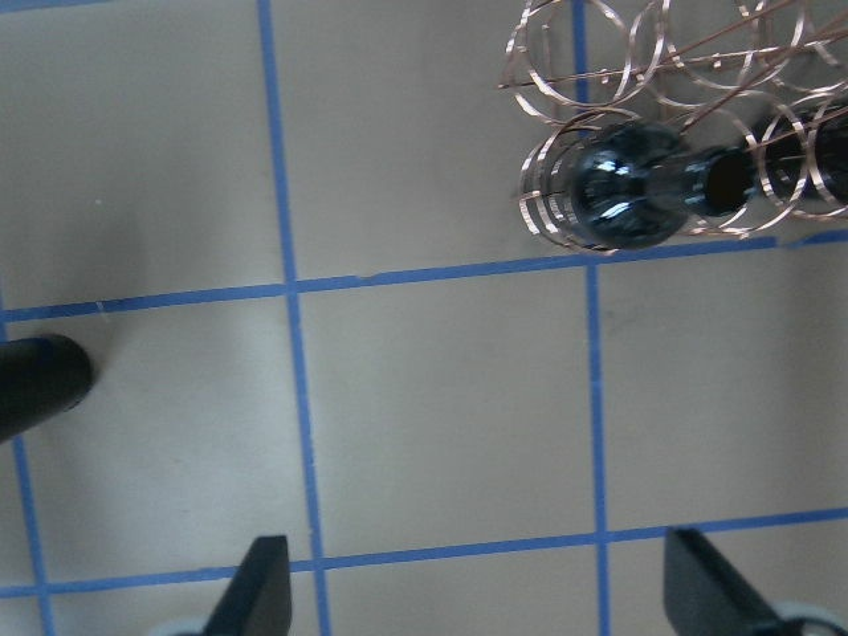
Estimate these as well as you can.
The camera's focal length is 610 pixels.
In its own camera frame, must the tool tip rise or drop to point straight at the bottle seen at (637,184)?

up

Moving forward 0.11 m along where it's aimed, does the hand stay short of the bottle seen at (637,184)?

yes

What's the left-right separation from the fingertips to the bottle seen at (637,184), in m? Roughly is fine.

right: 0.09 m

